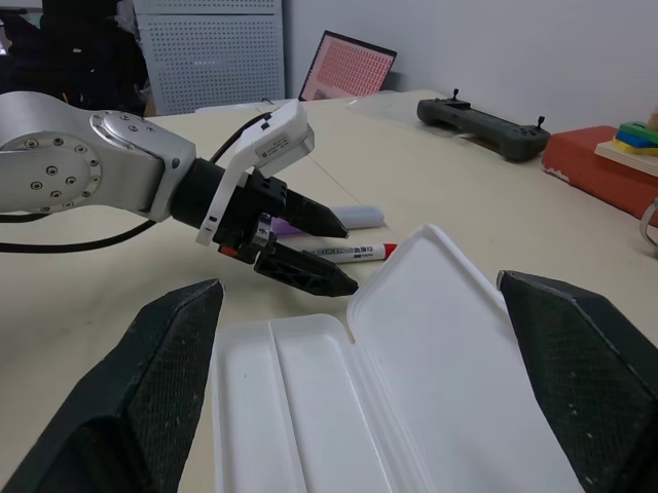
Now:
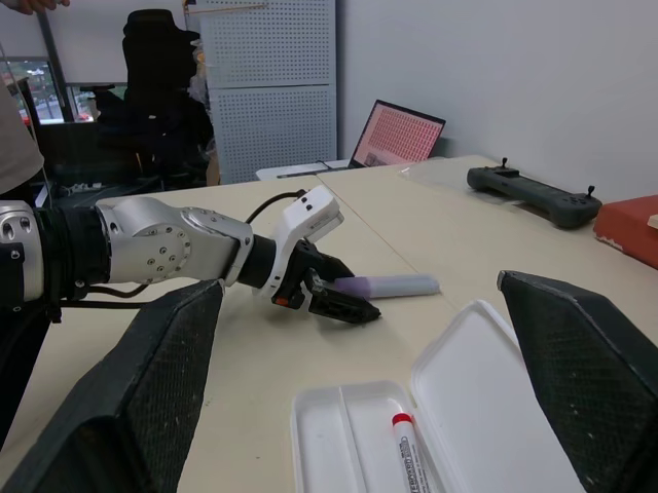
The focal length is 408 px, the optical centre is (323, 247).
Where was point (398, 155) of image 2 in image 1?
[347, 91]
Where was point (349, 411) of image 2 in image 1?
[279, 348]
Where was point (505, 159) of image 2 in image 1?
[456, 91]
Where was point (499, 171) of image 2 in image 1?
[450, 102]
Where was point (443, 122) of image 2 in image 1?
[394, 54]
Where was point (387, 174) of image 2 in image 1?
[334, 107]
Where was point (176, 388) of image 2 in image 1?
on the gripper
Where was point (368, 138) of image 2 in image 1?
[316, 73]
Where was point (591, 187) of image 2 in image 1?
[541, 118]
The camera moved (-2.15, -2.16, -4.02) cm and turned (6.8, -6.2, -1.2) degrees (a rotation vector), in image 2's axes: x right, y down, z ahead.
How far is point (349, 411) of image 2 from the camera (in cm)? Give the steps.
In image 1: (279, 348)
Lens distortion: small
With the camera's turn undone = (279, 348) rotated by (-6.8, 6.2, 1.2) degrees = (320, 400)
Shift in x = 320 - 349 = -29 px
Pixels from centre = 320 - 323 = -3 px
Depth = (focal length * move right - pixels from centre * move ahead) / shift = (408 * (-2.15) - (-3) * (-4.02)) / (-29) = (-877.2 - 12.06) / (-29) = -889.26 / (-29) = 30.7 cm
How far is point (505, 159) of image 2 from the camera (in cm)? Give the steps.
In image 1: (456, 91)
Lens distortion: small
With the camera's turn undone = (456, 91) rotated by (-6.8, 6.2, 1.2) degrees = (504, 142)
Shift in y = 142 - 159 = -17 px
Pixels from centre = 142 - 247 = -105 px
Depth = (focal length * move down - pixels from centre * move ahead) / shift = (408 * (-2.16) - (-105) * (-4.02)) / (-17) = (-881.28 - 422.1) / (-17) = -1303.38 / (-17) = 76.7 cm
